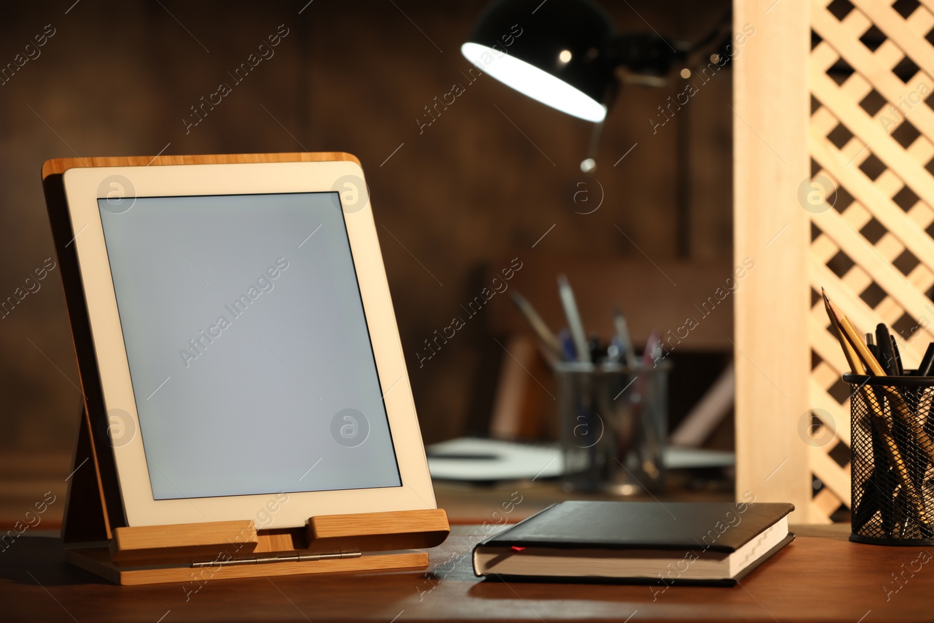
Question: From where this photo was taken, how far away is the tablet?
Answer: About 79.3 centimeters

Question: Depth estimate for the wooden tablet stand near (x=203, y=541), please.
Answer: About 73.8 centimeters

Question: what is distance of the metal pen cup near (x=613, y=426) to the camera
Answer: About 120.2 centimeters

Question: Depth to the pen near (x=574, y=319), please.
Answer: About 125.8 centimeters

